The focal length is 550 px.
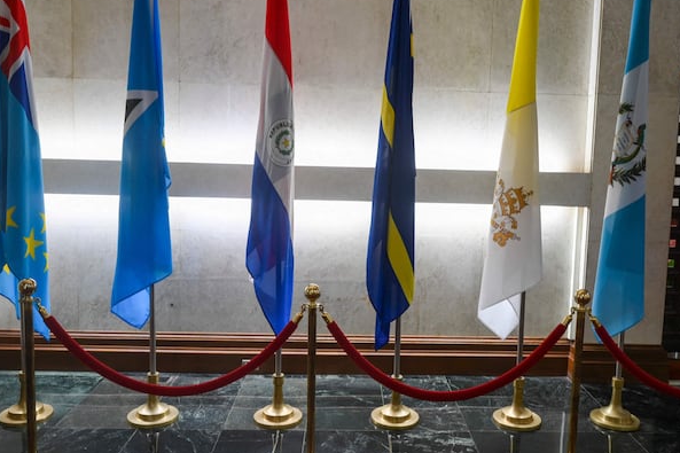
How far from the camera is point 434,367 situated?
5.01 m

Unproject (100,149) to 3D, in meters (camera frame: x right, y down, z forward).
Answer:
(-2.09, -0.68, 4.99)

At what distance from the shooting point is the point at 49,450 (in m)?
3.70

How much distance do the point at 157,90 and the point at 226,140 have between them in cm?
115

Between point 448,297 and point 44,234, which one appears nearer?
point 44,234

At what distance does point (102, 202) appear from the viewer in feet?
16.5

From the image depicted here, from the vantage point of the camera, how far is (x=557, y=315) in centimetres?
505

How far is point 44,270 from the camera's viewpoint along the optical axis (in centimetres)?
413

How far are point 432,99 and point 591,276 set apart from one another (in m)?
2.10

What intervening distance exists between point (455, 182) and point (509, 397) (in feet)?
6.10

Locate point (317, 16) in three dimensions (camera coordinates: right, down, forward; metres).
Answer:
(-0.19, -1.82, 4.79)

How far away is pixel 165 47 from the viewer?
487cm

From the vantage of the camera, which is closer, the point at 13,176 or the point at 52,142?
the point at 13,176

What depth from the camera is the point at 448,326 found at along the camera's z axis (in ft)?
16.7

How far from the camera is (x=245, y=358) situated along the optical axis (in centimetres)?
498

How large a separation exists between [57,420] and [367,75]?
11.9 ft

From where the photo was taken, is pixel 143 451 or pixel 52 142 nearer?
pixel 143 451

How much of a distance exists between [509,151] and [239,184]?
7.48 feet

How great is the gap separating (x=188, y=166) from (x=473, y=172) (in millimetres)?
2447

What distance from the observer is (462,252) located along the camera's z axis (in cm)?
503

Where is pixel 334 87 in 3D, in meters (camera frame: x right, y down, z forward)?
(-0.05, -1.22, 4.87)
